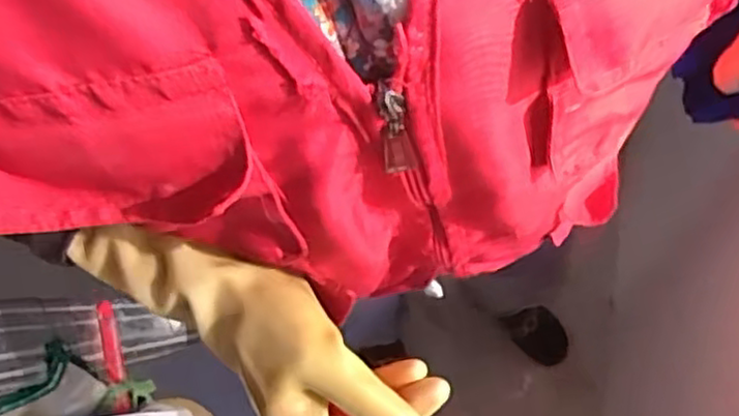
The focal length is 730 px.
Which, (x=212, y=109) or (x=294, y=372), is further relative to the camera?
(x=294, y=372)

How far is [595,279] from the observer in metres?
1.504

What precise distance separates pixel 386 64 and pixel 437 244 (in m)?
0.176

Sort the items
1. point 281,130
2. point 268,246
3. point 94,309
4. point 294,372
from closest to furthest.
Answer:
point 281,130 → point 268,246 → point 294,372 → point 94,309

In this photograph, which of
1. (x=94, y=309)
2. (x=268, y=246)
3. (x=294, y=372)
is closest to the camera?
(x=268, y=246)

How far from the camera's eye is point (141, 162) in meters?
0.238

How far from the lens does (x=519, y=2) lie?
8.45 inches

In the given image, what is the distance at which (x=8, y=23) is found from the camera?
20.5 cm

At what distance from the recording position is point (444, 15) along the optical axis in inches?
8.24

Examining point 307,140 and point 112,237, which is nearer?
point 307,140

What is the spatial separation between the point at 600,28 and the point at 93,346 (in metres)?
0.582

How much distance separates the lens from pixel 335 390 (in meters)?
0.359

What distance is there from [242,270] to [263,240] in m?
0.071

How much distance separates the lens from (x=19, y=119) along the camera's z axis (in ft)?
0.748

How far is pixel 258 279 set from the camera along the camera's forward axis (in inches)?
15.16

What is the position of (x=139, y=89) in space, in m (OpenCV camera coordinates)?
(-0.066, -0.034, 0.219)

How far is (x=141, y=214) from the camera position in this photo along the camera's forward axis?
0.258 m

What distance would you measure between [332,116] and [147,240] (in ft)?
0.616

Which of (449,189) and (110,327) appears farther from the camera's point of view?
(110,327)

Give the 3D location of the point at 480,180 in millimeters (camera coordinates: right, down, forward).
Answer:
(44, -10, 287)

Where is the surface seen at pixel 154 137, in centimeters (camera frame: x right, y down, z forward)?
(-6.5, -2.1, 23.1)

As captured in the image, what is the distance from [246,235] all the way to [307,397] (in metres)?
0.104
